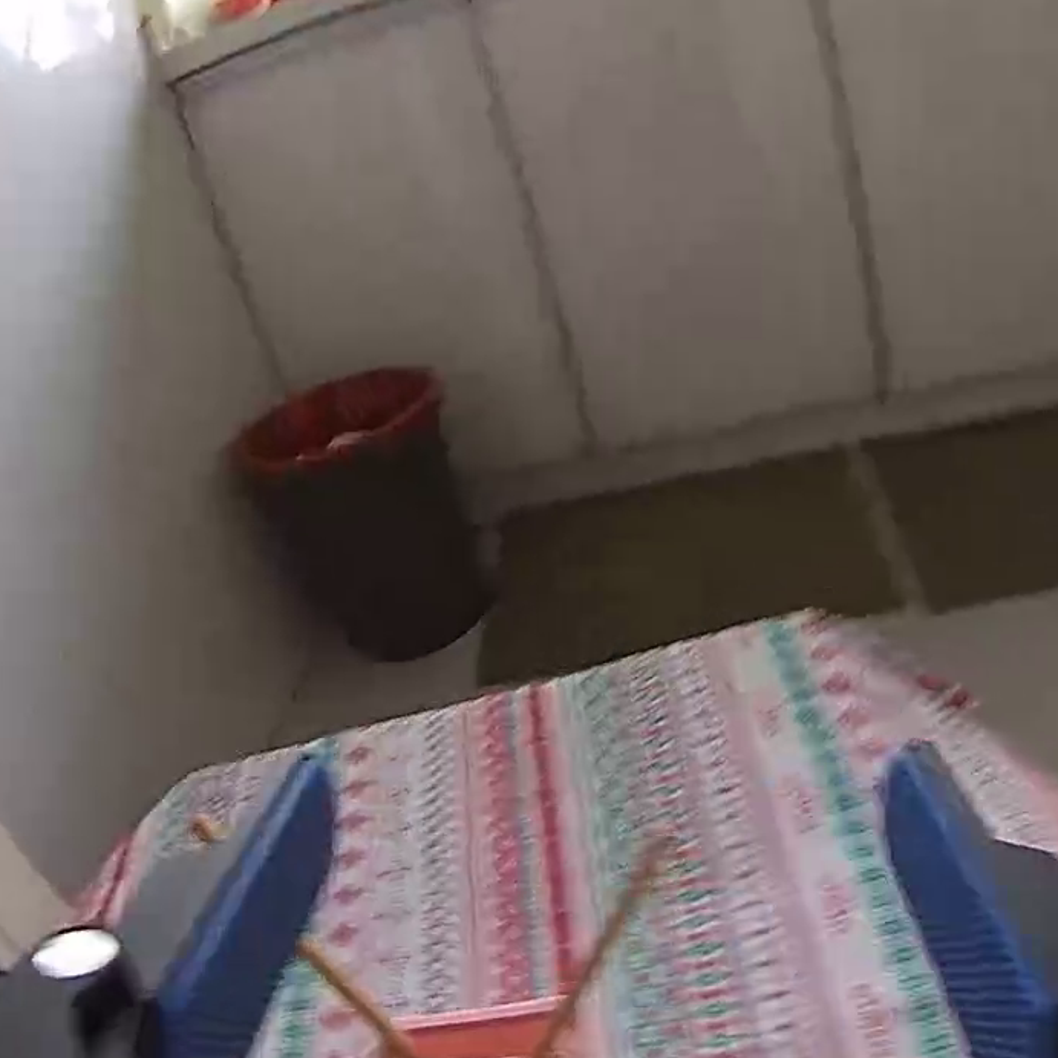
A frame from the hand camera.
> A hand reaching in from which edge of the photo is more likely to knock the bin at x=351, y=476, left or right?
left
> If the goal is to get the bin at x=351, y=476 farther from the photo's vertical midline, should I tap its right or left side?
right
